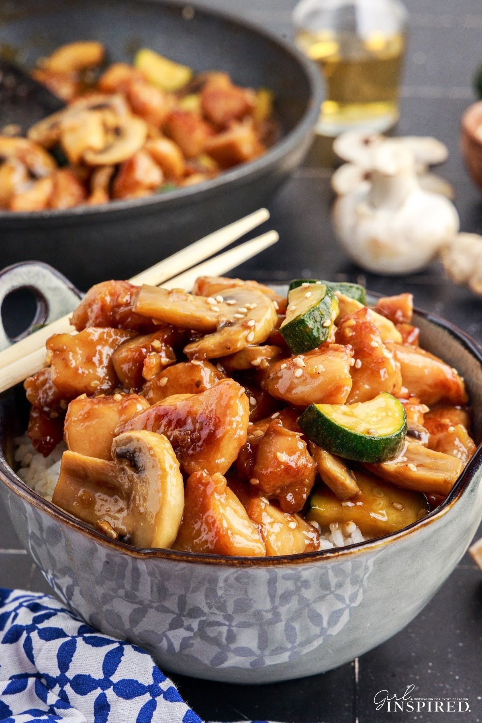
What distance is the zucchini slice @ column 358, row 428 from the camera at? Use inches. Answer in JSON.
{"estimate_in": 15.7}
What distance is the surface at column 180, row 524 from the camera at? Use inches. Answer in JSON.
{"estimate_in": 15.3}
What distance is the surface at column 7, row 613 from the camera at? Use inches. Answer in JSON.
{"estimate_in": 18.0}
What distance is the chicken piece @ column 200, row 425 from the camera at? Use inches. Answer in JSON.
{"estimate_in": 15.5}
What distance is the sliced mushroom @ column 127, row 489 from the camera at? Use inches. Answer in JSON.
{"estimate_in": 15.4}
